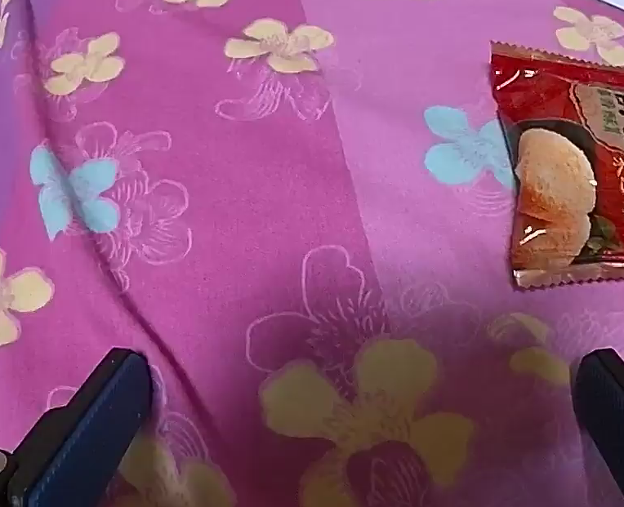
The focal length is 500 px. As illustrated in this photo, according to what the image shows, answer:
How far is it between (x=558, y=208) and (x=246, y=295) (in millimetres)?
91

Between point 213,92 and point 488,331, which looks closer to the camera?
point 488,331

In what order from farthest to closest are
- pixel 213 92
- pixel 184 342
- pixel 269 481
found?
pixel 213 92, pixel 184 342, pixel 269 481

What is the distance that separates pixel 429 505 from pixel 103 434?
0.074 m

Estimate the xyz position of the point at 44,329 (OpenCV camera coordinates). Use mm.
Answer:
(-81, 24, 136)

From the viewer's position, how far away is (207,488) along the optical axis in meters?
0.110

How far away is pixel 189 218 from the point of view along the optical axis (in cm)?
15.1

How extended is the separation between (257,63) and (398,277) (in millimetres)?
104

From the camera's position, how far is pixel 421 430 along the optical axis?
0.380 ft

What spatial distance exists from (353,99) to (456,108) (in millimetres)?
37

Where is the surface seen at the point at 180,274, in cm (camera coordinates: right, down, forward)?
(-3.8, 0.6, 14.2)

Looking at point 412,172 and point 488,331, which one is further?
point 412,172

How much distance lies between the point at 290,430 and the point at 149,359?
0.133 feet

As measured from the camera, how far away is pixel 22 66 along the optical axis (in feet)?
0.621

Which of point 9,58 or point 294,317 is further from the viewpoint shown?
point 9,58

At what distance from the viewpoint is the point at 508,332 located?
126mm

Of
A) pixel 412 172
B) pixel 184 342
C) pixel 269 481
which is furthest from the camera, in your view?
pixel 412 172

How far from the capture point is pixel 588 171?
0.133 meters

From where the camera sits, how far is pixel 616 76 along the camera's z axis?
15.3 centimetres

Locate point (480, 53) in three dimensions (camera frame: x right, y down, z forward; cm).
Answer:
(6.7, -7.9, 18.2)

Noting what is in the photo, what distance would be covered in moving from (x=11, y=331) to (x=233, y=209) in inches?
3.15

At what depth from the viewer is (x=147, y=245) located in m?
0.147

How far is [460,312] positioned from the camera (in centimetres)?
13.1
